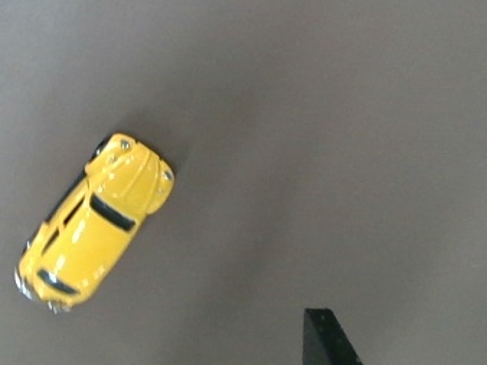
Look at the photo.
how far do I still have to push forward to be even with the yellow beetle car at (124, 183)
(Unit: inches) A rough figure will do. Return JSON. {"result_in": 6}
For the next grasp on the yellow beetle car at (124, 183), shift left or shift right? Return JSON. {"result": "left"}
